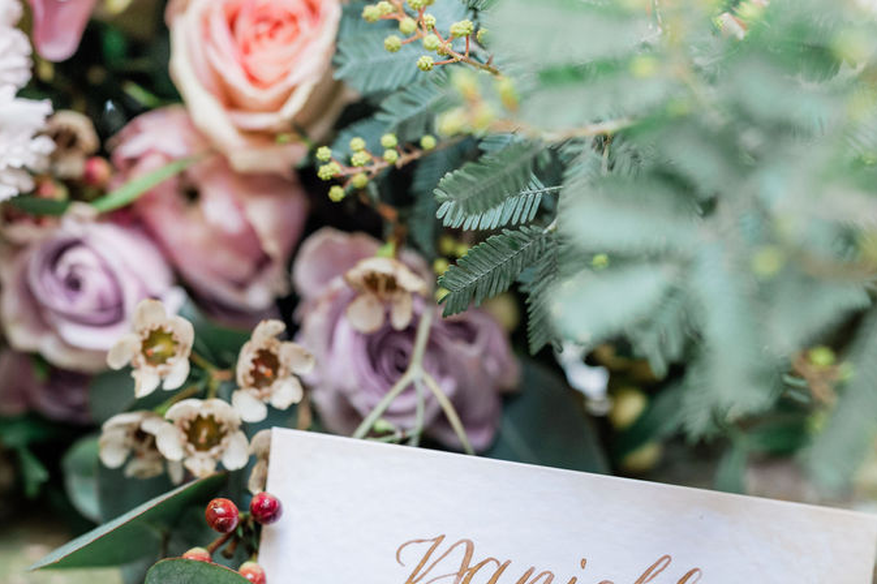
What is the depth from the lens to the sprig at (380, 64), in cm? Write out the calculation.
Opposite edges: (335, 54), (421, 54)
Actual size parallel to the image plane ≈ 2.0 cm
Apparent size = 421 - 335 = 86 px
Focal length ≈ 1300 px
Distance = focal length × actual size / apparent size = 1300 × 2.0 / 86 = 30.2 cm
